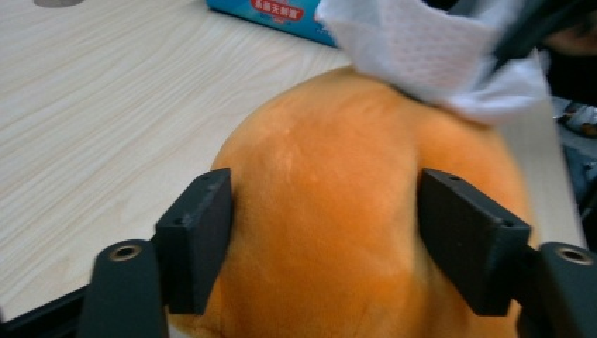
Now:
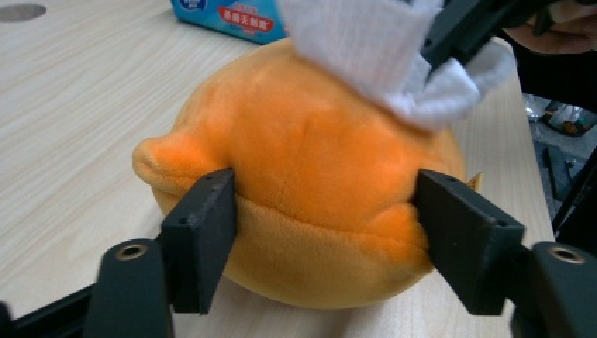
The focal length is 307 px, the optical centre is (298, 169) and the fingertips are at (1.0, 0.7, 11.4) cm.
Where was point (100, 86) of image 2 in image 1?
[140, 68]
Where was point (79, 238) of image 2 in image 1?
[131, 203]
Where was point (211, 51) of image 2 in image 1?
[243, 38]
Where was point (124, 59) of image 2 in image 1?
[161, 44]
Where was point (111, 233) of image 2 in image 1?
[159, 200]
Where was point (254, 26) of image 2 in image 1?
[284, 14]
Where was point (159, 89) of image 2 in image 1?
[196, 72]
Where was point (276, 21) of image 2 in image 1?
[307, 10]
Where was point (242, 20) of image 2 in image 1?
[273, 9]
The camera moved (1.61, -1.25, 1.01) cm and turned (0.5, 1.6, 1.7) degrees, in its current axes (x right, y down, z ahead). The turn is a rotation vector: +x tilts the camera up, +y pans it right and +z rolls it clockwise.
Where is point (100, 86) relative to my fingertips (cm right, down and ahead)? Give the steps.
In image 1: (140, 68)
Lens distortion: small
With the camera's turn undone = (140, 68) rotated by (-0.5, -1.6, -1.7) degrees = (127, 74)
Shift in x = 127 − 100 = 27 px
Pixels from centre = 127 − 298 = -171 px
Depth = (focal length × move right − pixels from centre × move ahead) ÷ shift = (307 × 1.61 − (-171) × 1.01) ÷ 27 = (494.27 − (-172.71)) ÷ 27 = 666.98 ÷ 27 = 24.7 cm
Right of the camera ≈ -16.1 cm
Down from the camera ≈ -6.7 cm
From the fingertips = (right, down, depth) − fingertips = (-16.1, -6.7, 24.7) − (1.0, 0.7, 11.4) = (-17.1, -7.4, 13.3) cm
Would the fingertips close on that exact spot? no
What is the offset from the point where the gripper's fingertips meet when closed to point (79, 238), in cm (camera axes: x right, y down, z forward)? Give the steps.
In image 1: (131, 203)
Lens distortion: small
With the camera's turn undone = (131, 203) rotated by (-0.5, -1.6, -1.7) degrees = (121, 211)
Shift in x = 121 − 79 = 42 px
Pixels from centre = 121 − 298 = -177 px
Depth = (focal length × move right − pixels from centre × move ahead) ÷ shift = (307 × 1.61 − (-177) × 1.01) ÷ 42 = (494.27 − (-178.77)) ÷ 42 = 673.04 ÷ 42 = 16.0 cm
Right of the camera ≈ -11.6 cm
Down from the camera ≈ 3.7 cm
From the fingertips = (right, down, depth) − fingertips = (-11.6, 3.7, 16.0) − (1.0, 0.7, 11.4) = (-12.6, 3.0, 4.6) cm
Would the fingertips close on that exact spot? no
